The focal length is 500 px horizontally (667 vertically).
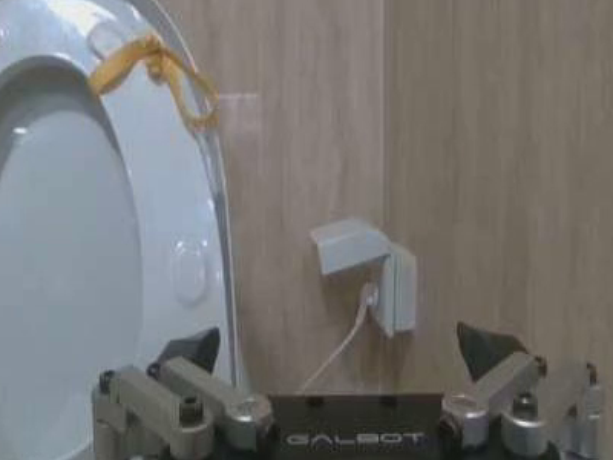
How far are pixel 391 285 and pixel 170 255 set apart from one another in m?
0.34

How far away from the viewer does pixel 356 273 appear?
82.3 centimetres

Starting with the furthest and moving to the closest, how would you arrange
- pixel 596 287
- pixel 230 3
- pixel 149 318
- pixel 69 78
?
pixel 230 3, pixel 69 78, pixel 149 318, pixel 596 287

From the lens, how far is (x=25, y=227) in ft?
1.72

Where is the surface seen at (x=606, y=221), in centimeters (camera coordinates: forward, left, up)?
(37.0, -23.0, 0.5)

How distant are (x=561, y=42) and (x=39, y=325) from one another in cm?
54.6

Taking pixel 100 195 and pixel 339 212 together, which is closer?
pixel 100 195

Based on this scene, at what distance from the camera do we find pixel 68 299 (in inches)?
20.80

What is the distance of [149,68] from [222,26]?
30.0 cm

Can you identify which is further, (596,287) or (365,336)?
(365,336)

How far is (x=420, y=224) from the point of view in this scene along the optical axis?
706mm

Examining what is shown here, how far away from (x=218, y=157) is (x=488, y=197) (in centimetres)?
29.3

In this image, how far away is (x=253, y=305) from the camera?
2.642 feet

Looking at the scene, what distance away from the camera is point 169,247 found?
1.572 ft

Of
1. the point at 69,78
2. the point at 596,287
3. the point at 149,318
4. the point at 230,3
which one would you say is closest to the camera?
the point at 596,287

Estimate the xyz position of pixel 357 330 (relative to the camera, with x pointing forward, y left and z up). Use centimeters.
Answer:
(82.7, -8.5, -12.2)

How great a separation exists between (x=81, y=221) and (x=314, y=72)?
42.2cm

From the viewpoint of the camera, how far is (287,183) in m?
0.81

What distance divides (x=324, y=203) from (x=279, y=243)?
8.9cm

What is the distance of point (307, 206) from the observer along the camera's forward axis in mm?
816

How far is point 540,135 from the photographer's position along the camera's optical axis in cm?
44.3

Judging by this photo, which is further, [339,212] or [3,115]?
[339,212]

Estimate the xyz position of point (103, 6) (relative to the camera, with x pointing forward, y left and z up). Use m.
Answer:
(0.534, 0.223, 0.185)
